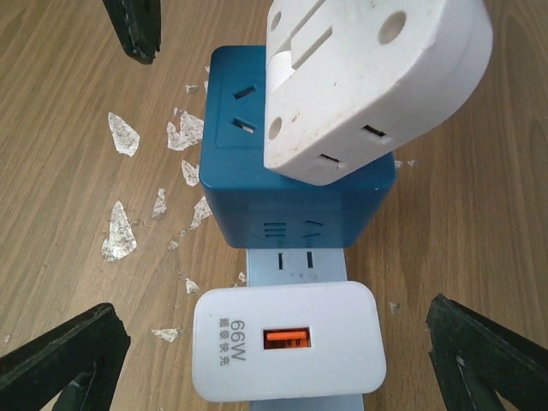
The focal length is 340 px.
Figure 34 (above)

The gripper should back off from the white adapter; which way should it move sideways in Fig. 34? left
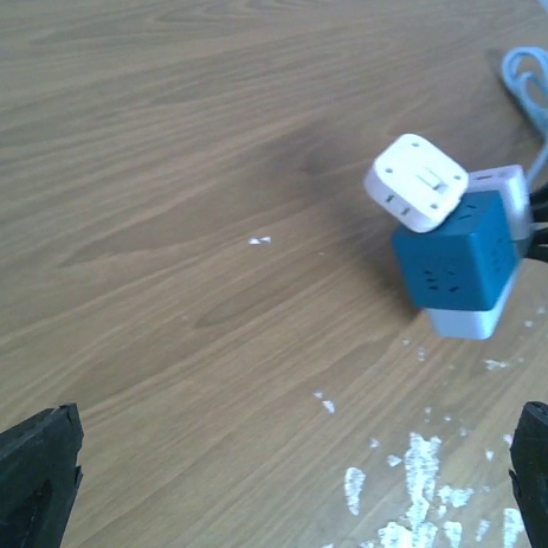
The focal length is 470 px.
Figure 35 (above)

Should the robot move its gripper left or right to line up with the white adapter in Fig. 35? right
